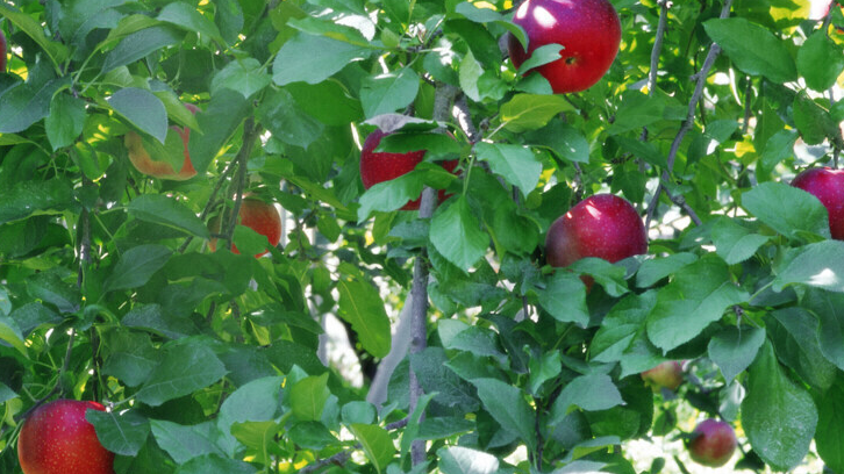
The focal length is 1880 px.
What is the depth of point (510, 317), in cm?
149.2
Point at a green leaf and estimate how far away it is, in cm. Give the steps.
Position in the image: (777, 413)
Edges: (763, 346), (791, 467)
Size in the image = √((791 − 763)² + (467 − 346)²) = 124 px
Actual size ≈ 8.8 cm
Distance = focal length × actual size / size in the image = 1880 × 8.8 / 124 = 133.4 cm
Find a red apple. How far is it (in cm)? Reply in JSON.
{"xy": [570, 34], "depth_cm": 143.7}
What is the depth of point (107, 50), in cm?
151.1
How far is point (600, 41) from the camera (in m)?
1.446
